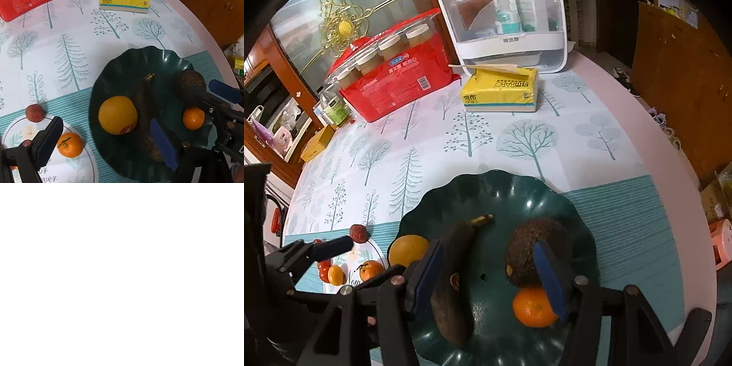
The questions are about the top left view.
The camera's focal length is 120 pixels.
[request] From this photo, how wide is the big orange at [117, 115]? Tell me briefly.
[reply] My estimate is 5.0 cm.
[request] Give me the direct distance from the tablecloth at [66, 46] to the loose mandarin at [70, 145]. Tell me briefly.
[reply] I get 18.9 cm.
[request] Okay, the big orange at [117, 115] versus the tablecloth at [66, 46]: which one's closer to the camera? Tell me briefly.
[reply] Going with the big orange.
